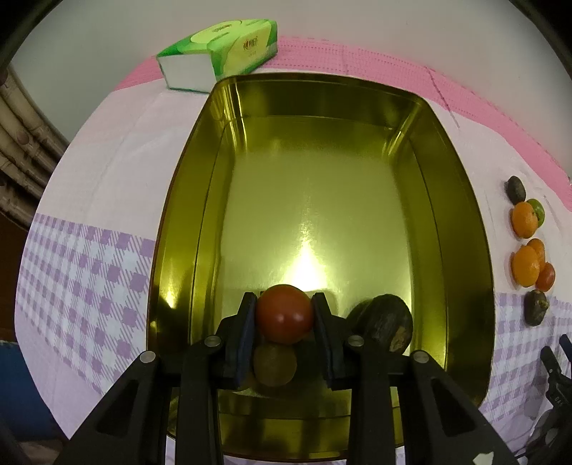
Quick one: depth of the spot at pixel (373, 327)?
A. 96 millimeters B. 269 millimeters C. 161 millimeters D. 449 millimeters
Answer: A
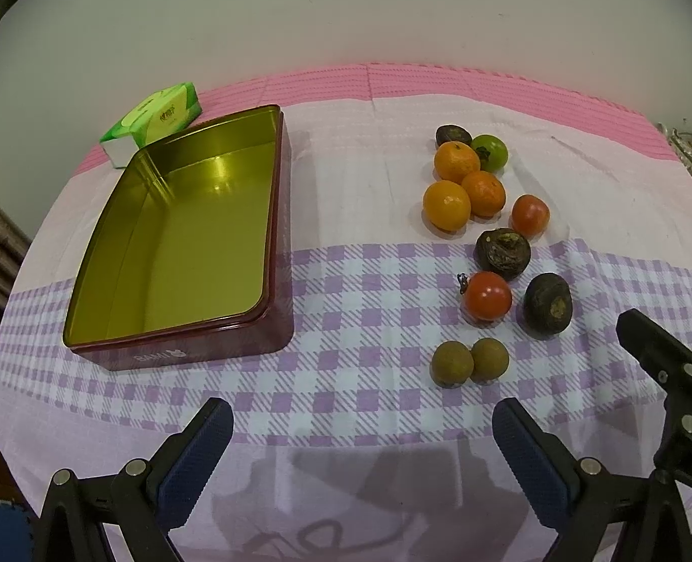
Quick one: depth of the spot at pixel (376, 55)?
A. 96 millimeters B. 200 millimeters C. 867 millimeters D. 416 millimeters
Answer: D
